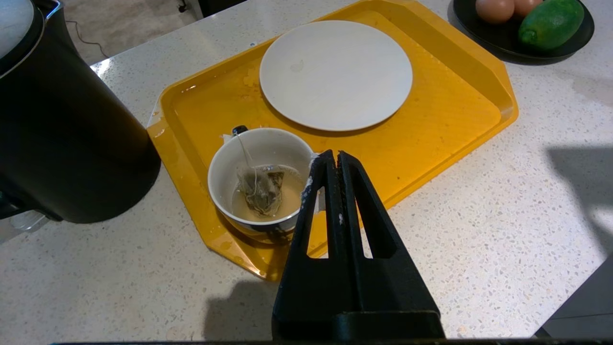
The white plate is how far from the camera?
About 431 mm.

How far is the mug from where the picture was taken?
About 305 mm.

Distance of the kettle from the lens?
About 248 mm.

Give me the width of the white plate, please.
About 204 mm.

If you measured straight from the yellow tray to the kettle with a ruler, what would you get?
About 426 mm.

